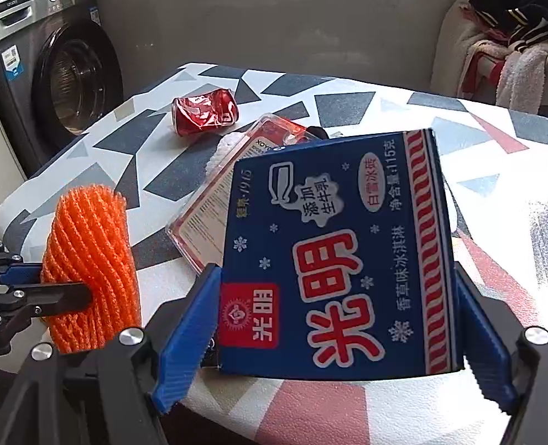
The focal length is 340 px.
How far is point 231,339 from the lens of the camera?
0.111 metres

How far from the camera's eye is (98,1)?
3.212ft

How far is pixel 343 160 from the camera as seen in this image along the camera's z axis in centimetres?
11.4

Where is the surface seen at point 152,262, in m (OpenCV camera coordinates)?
(-0.123, 0.042, 0.328)

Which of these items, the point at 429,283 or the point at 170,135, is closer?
the point at 429,283

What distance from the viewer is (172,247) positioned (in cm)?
34.0

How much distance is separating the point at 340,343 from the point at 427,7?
134.7 centimetres

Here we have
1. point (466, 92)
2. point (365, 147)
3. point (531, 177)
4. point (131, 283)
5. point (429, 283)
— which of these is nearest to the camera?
point (429, 283)

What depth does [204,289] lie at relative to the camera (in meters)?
0.106

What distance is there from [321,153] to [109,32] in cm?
138.2

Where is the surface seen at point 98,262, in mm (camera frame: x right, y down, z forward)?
(-106, 26, 184)

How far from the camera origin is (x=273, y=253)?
11.6cm

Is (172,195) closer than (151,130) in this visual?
Yes

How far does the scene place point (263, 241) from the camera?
11.9 cm

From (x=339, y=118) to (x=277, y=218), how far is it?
42.1cm

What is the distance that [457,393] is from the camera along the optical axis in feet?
0.639

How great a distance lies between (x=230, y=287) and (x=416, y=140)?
81 mm

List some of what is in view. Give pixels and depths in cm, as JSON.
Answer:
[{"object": "washing machine", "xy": [58, 71], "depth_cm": 88.1}, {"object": "blue ice cream carton", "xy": [337, 258], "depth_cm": 10.6}]
